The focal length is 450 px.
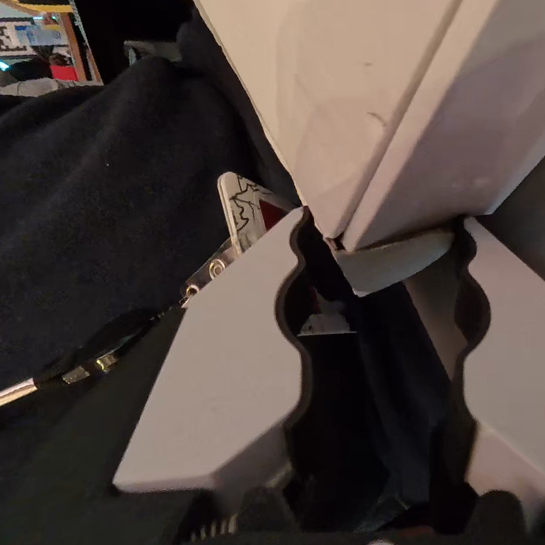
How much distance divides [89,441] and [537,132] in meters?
0.10

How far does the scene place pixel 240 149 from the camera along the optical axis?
0.26 metres

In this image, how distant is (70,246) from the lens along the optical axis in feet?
0.77

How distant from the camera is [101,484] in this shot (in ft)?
0.23

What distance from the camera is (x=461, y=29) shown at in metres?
0.06

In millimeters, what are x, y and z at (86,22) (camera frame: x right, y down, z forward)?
(-156, -228, 458)

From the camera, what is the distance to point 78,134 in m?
0.27

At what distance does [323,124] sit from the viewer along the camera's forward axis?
0.10 meters

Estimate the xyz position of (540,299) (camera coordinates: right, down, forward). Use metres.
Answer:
(0.057, 0.006, 0.085)

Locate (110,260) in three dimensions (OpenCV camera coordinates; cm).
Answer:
(-6.8, -0.6, 23.1)

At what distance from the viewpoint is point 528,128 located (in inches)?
3.34

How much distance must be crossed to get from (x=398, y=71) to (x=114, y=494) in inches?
3.03

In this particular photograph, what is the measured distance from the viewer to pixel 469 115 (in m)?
0.07

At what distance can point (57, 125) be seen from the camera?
10.73 inches
